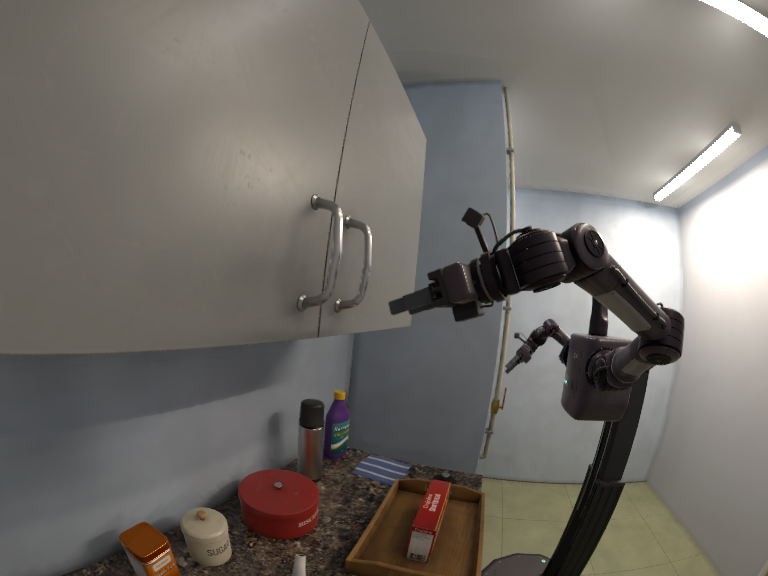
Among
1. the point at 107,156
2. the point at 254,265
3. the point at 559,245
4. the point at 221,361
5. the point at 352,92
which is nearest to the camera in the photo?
the point at 107,156

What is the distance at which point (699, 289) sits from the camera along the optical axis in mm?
1518

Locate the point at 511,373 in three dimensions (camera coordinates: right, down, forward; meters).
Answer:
(1.052, 0.705, 2.285)

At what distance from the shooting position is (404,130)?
67.9 cm

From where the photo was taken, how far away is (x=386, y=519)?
622 mm

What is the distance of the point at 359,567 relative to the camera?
1.373 ft

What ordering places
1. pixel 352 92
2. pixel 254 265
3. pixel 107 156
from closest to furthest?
pixel 107 156
pixel 254 265
pixel 352 92

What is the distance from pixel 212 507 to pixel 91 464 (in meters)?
0.37

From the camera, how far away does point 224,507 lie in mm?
553

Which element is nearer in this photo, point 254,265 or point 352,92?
point 254,265

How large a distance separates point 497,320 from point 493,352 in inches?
4.89

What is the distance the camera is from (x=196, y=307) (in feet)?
0.70

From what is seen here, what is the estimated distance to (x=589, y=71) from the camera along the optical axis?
904mm

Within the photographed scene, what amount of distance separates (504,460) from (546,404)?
24.33 inches

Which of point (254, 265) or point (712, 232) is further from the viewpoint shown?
point (712, 232)

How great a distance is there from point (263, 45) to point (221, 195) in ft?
0.57

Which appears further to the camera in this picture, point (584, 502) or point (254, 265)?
point (584, 502)

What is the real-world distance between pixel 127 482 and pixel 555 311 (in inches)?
104.82

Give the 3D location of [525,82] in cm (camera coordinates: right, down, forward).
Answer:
(68.8, -100.0, 112.7)

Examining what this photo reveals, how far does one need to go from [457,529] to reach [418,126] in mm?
1109

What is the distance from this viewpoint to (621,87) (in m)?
0.91

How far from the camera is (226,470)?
1.984ft

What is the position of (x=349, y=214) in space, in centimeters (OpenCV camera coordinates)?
(-5.3, -11.3, 45.7)
